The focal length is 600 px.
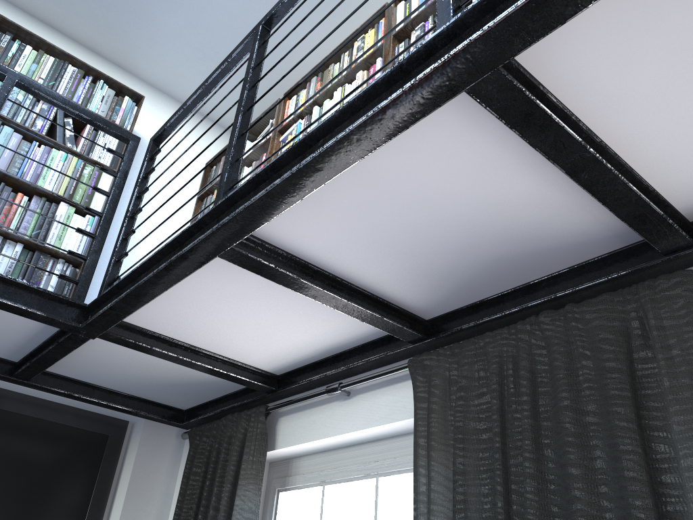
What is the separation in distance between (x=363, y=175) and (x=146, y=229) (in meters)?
2.48

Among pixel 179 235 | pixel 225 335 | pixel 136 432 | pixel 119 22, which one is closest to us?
pixel 179 235

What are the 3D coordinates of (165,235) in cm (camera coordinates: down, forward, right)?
(0, 366, -111)

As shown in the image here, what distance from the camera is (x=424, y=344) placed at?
207 centimetres

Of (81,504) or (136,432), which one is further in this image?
(136,432)

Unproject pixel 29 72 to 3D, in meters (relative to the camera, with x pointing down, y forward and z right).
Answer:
(-0.87, 3.17, -1.68)

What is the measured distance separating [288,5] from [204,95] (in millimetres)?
572

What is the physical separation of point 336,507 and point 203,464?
0.75 m

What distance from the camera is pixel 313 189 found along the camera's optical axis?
138cm

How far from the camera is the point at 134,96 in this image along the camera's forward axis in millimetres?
3574

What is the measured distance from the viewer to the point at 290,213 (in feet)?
5.26

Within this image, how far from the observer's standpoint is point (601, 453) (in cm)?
143

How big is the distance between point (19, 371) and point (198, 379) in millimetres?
783

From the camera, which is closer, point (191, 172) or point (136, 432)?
point (136, 432)

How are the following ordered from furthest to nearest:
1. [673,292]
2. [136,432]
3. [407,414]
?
1. [136,432]
2. [407,414]
3. [673,292]

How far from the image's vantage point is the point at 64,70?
3.31 metres

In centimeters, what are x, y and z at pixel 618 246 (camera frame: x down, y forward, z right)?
(3, 162, 74)

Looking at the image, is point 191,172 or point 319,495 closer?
point 319,495

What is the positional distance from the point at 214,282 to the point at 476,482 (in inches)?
39.4

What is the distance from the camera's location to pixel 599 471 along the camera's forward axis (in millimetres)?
1412

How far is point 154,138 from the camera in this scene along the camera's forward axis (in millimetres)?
2619

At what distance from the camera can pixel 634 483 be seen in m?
1.30

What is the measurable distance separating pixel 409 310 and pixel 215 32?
94.0 inches
